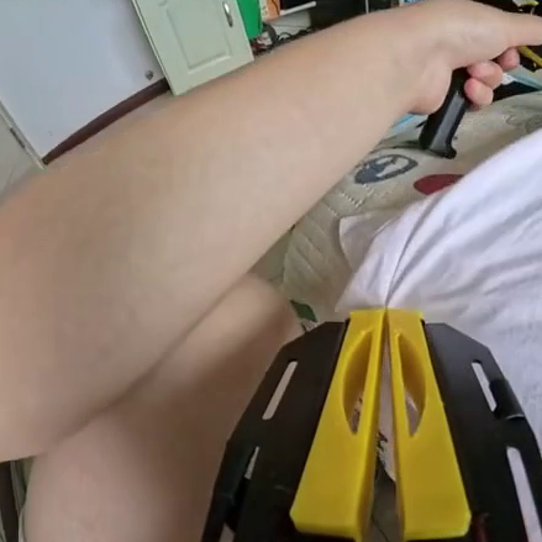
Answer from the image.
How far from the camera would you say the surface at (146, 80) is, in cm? Approx. 221.7cm
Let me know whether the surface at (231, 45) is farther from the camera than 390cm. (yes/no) No
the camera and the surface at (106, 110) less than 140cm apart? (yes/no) No
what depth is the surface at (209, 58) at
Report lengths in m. Approx. 1.644m
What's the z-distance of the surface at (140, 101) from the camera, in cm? Approx. 227.2cm
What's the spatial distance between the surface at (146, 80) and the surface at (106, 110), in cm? Approx. 33.3cm
